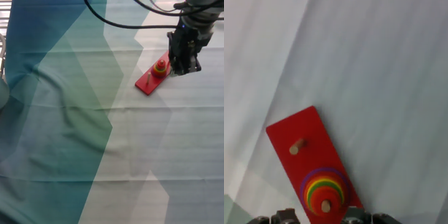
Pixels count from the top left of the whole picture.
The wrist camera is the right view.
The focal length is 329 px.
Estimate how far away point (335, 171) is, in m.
0.349
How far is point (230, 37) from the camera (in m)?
0.358
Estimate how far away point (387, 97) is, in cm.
36.3
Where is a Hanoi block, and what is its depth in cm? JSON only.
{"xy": [319, 196], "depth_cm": 30.7}
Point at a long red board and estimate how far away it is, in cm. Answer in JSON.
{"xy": [309, 126], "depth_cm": 35.2}
